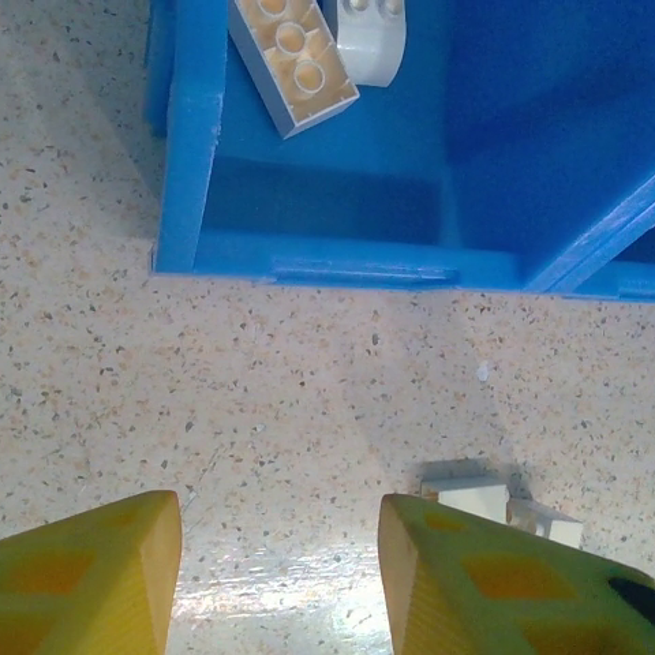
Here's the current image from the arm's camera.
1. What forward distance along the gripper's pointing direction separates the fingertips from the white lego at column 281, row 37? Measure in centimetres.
Something like 17.3 centimetres.
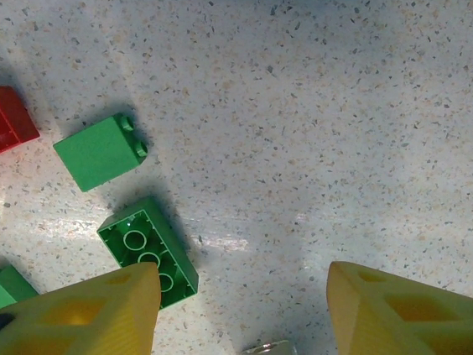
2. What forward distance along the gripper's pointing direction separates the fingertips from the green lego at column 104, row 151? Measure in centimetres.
Something like 9.6 centimetres.
